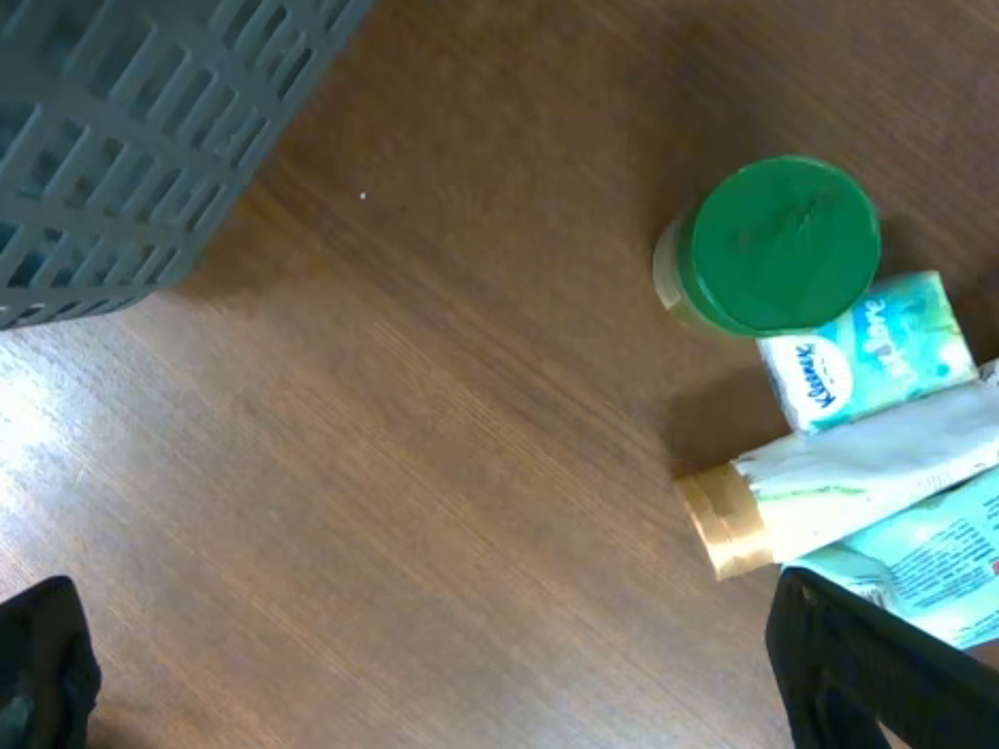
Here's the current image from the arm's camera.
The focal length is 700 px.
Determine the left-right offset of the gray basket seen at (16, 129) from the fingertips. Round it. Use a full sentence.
The lateral move that lines the hand up with the gray basket is 11 centimeters to the left.
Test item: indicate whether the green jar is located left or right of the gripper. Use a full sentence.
In the photo, the green jar is found to the right of the gripper.
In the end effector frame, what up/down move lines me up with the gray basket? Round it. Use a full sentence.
In the wrist camera image, the vertical offset of the gray basket from the gripper's pointing line is 5 centimeters up.
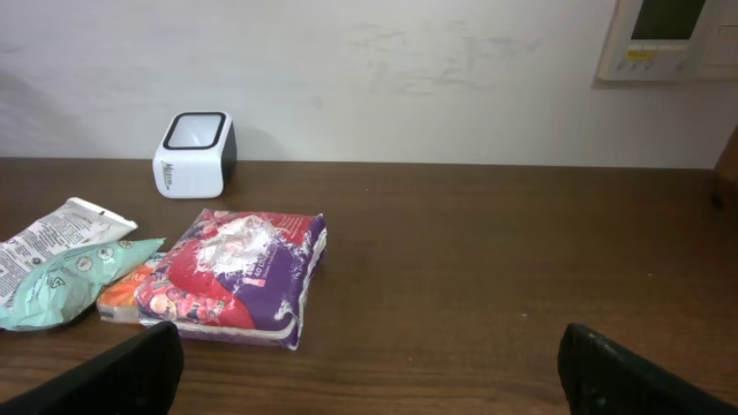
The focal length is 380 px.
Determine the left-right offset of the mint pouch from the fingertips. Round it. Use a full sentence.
The lateral move that lines the hand up with the mint pouch is 24 centimeters to the left.
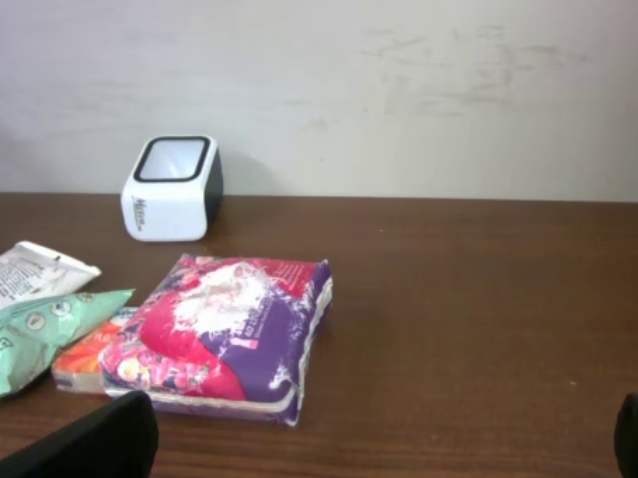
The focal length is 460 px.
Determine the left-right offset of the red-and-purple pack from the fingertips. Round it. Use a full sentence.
The lateral move that lines the hand up with the red-and-purple pack is 10 centimeters to the left.
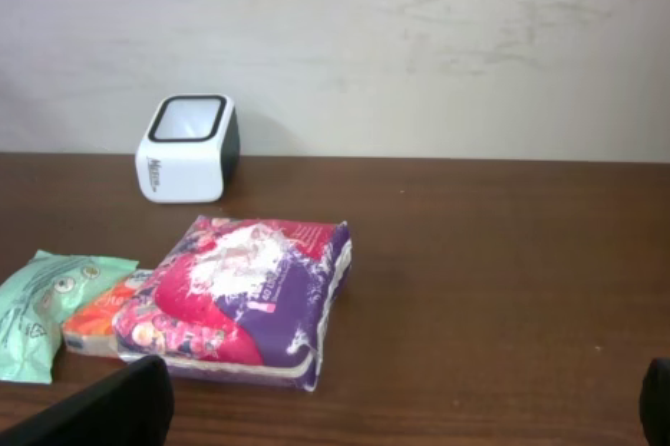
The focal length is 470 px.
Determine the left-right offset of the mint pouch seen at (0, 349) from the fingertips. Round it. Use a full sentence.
The lateral move that lines the hand up with the mint pouch is 24 centimeters to the left.
